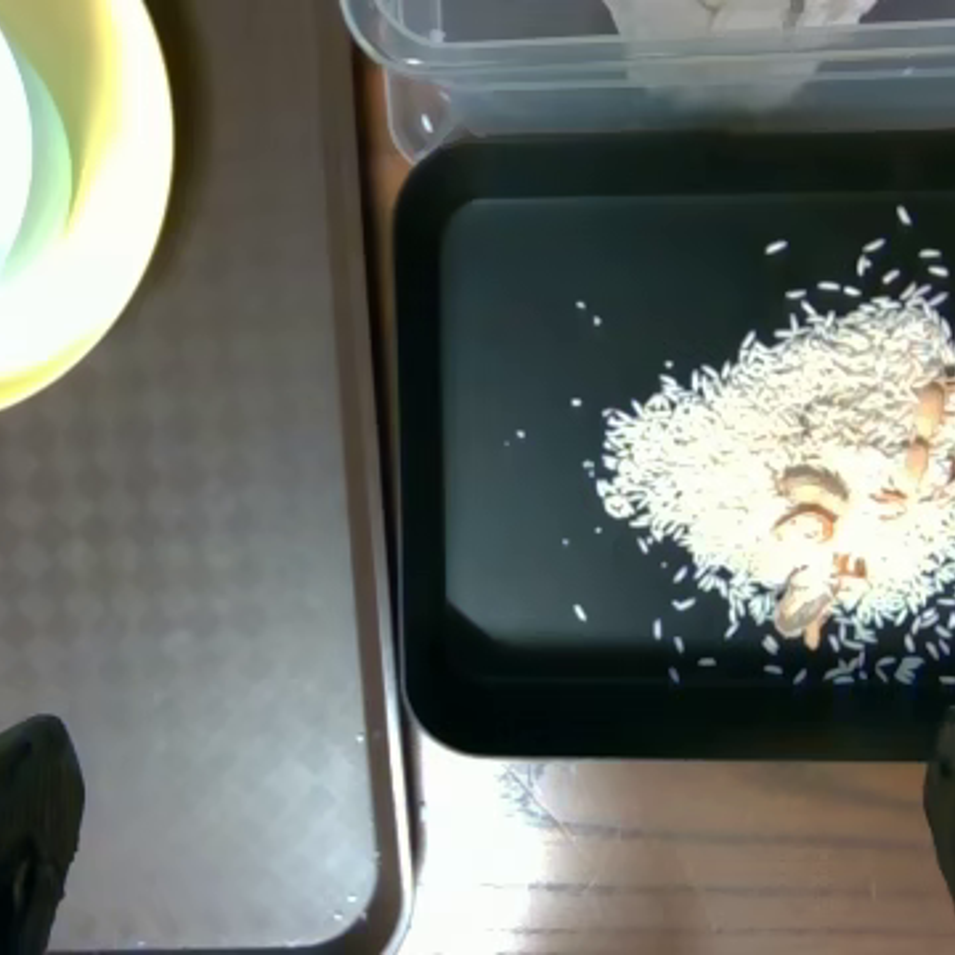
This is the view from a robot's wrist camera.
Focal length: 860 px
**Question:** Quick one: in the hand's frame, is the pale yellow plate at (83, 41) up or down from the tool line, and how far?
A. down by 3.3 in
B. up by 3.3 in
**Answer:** B.

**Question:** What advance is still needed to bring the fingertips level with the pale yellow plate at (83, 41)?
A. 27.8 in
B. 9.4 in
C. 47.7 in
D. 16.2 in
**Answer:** B.

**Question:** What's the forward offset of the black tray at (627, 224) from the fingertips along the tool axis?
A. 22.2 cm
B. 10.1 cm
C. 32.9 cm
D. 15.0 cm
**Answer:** A.

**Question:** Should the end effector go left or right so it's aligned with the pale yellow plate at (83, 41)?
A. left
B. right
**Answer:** A.

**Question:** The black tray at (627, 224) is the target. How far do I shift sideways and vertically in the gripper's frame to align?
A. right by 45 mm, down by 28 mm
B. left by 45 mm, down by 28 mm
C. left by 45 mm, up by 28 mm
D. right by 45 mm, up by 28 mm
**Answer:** D.

